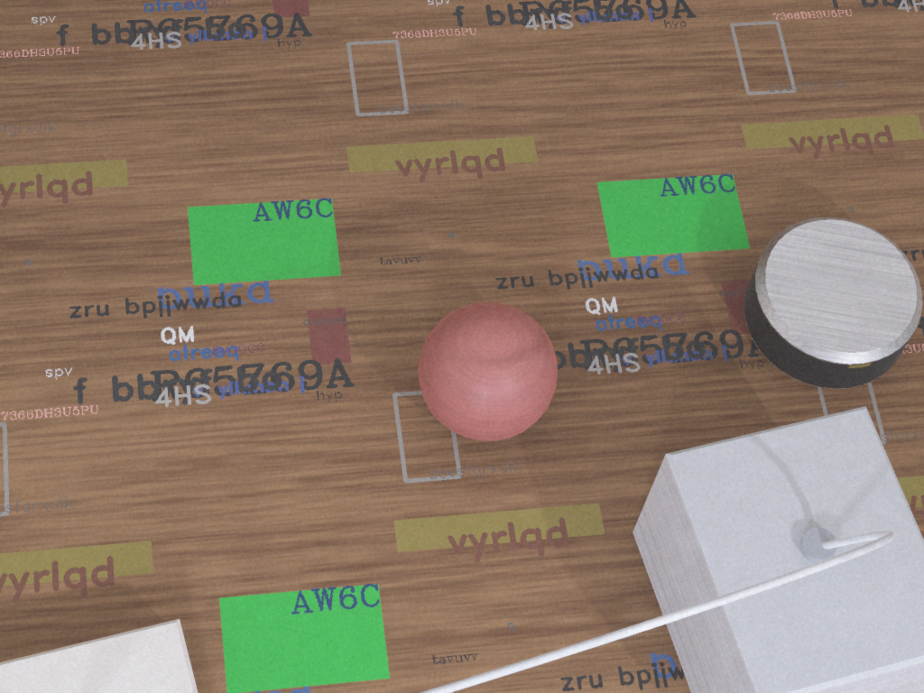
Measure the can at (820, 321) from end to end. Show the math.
True size ~ 8.7 cm
Endpoints: (789, 376), (874, 230)
Size in the image = sqrt((874 - 789)**2 + (376 - 230)**2) = 169 px
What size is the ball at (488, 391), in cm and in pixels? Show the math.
True size ~ 6.5 cm
Endpoints: (488, 302), (488, 440)
Size in the image = 440 - 302 = 138 px
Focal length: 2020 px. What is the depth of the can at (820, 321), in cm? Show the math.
Distance = focal length * true size / size in the image = 2020 * 8.7 / 169 = 104.0 cm
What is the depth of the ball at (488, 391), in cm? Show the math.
Distance = focal length * true size / size in the image = 2020 * 6.5 / 138 = 95.1 cm
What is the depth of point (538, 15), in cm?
111.5
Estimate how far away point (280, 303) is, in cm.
101.3
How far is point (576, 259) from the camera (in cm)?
104.2
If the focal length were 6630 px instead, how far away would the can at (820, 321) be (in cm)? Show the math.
Distance = focal length * true size / size in the image = 6630 * 8.7 / 169 = 341.3 cm
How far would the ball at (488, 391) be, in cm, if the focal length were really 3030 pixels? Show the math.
Distance = focal length * true size / size in the image = 3030 * 6.5 / 138 = 142.7 cm
